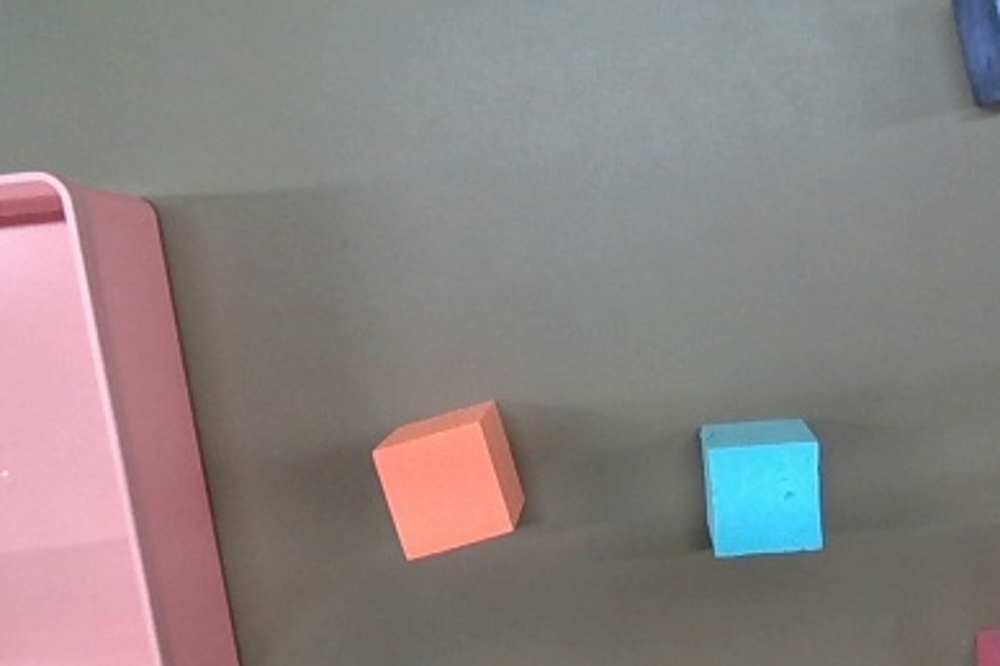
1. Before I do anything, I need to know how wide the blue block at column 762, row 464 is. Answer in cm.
5.7 cm
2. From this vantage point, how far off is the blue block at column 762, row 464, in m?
0.518 m
